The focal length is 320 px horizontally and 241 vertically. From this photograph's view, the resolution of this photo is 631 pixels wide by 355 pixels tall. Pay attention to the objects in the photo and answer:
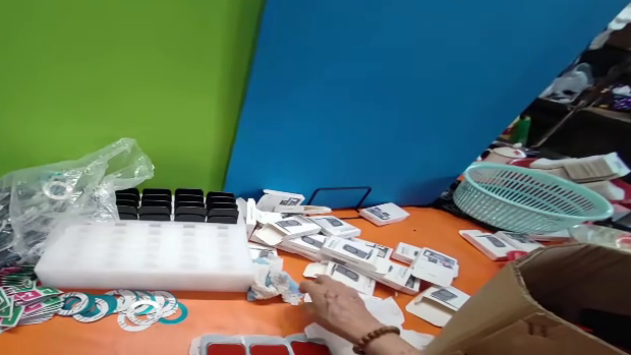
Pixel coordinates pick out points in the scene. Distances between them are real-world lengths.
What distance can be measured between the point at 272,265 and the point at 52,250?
1.224 feet

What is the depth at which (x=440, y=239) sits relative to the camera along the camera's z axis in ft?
2.90

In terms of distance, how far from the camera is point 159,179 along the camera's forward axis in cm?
62.3

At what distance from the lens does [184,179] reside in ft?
2.10

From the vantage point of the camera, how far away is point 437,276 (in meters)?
0.67

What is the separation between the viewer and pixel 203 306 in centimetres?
44.7

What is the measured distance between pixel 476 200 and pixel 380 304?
653 millimetres

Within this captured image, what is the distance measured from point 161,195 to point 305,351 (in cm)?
45.2

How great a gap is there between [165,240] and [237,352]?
10.73 inches

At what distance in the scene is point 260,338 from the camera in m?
0.41

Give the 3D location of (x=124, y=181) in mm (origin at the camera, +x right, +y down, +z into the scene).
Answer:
(-280, -7, 448)

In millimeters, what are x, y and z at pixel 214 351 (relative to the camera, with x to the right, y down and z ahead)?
(-118, 300, 361)

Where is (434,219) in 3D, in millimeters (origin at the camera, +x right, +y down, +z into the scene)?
(294, 152, 987)

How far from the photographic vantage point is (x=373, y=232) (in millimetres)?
854

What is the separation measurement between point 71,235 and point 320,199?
0.57 m

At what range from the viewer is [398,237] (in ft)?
2.79

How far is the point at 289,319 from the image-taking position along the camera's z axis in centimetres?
48.4
